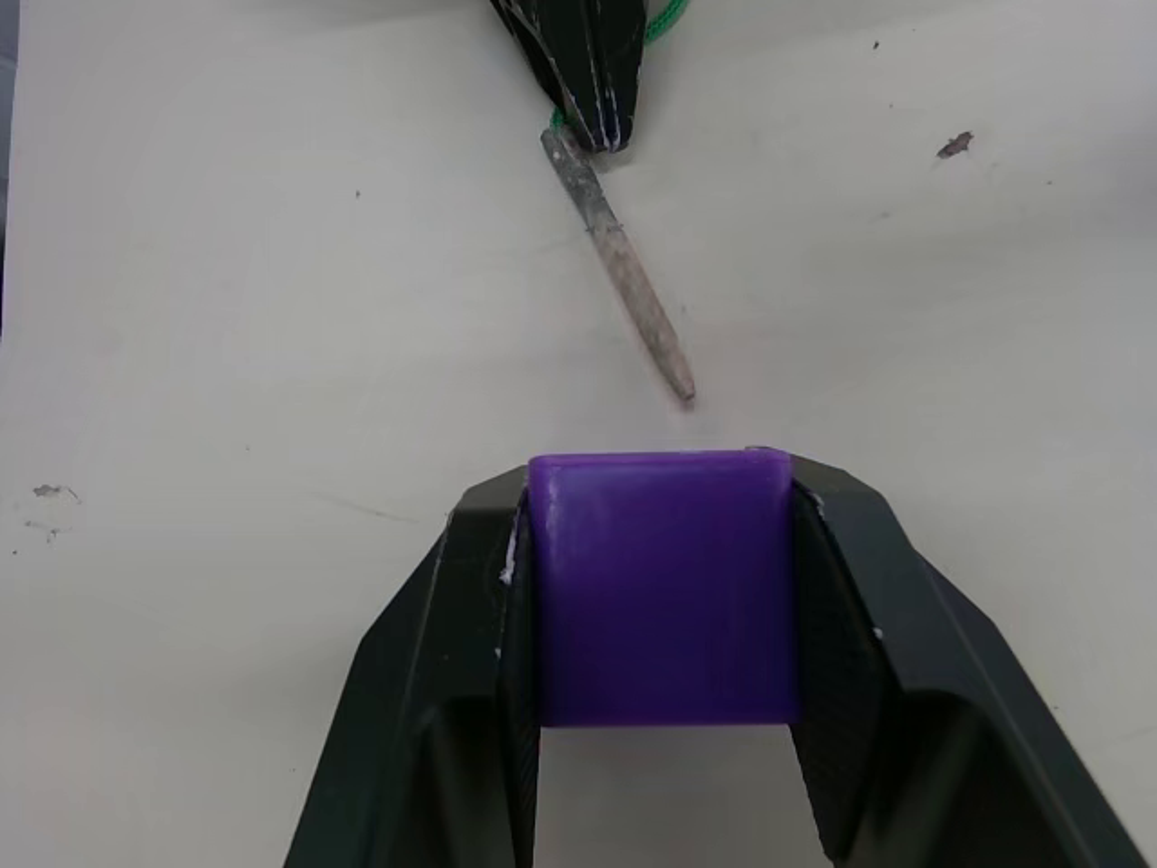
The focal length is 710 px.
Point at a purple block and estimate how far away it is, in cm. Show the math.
Pixel: (660, 550)
Endpoints: (660, 455), (667, 724)
Size in pixels = sqrt((667 - 660)^2 + (724 - 455)^2) = 269 px
Physical size ≈ 2.9 cm
Distance = focal length * physical size / size in pixels = 710 * 2.9 / 269 = 7.7 cm
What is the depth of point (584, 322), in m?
0.112
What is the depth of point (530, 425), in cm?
10.7
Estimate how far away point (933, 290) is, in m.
0.112
